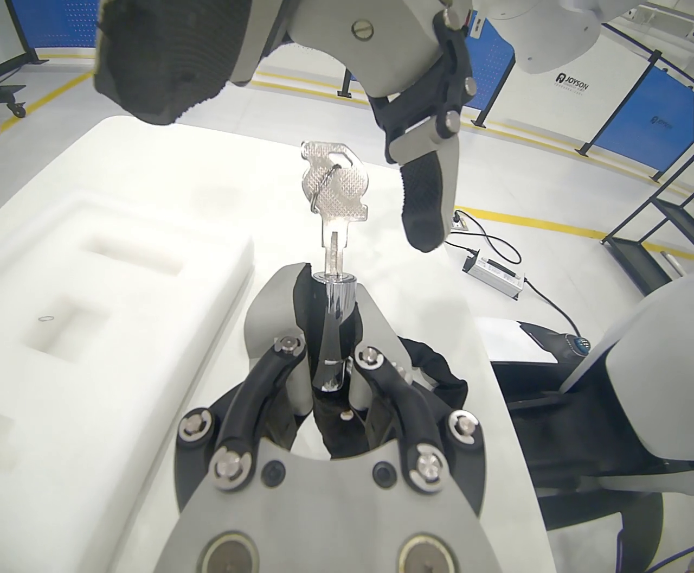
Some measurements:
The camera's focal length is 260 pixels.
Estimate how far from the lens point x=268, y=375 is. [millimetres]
roughly 85mm

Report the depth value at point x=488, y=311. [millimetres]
roughly 1143mm

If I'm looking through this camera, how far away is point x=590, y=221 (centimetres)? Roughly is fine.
roughly 185cm

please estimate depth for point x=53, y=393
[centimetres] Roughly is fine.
roughly 16cm

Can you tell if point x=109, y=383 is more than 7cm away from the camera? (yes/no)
yes

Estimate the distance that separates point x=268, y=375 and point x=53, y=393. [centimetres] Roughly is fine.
roughly 19cm

